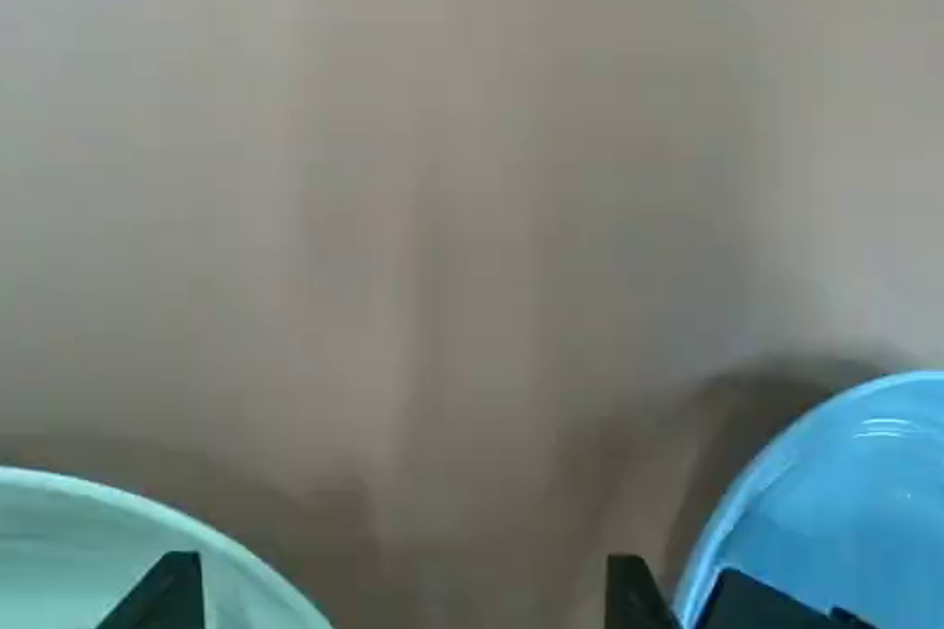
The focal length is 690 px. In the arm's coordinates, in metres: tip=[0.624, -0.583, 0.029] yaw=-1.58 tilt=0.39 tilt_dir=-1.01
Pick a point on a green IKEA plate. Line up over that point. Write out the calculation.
Green IKEA plate: at (0, 560)
Going straight down, the gripper lands at: (384, 541)
Offset right in the picture: about -0.086 m
Offset up in the picture: about 0.002 m
Picture right, in the arm's axes = (cos(yaw), sin(yaw)) = (cos(-1.58), sin(-1.58)) = (-0.009, -1.000)
Picture up, in the arm's axes = (-sin(yaw), cos(yaw)) = (1.000, -0.009)
Move = offset right * picture right + offset up * picture up = -0.086 * (-0.009, -1.000) + 0.002 * (1.000, -0.009) = (0.003, 0.086) m
New position = tip + move = (0.624, -0.583) + (0.003, 0.086) = (0.627, -0.497) m
Distance to move = sqrt(0.003^2 + 0.086^2) = 0.086 m
Already lined up (within 0.02 m)? 0.086 >= 0.02, so no
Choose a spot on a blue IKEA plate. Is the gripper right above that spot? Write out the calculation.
Blue IKEA plate: at (870, 512)
Going straight down, the gripper lands at: (384, 541)
Offset right in the picture: about 0.158 m
Offset up in the picture: about -0.001 m
Picture right, in the arm's axes = (cos(yaw), sin(yaw)) = (cos(-1.58), sin(-1.58)) = (-0.009, -1.000)
Picture up, in the arm's axes = (-sin(yaw), cos(yaw)) = (1.000, -0.009)
Move = offset right * picture right + offset up * picture up = 0.158 * (-0.009, -1.000) + (-0.001) * (1.000, -0.009) = (-0.002, -0.158) m
New position = tip + move = (0.624, -0.583) + (-0.002, -0.158) = (0.622, -0.741) m
Distance to move = sqrt((-0.002)^2 + (-0.158)^2) = 0.158 m
Lined up (within 0.02 m)? 0.158 >= 0.02, so no
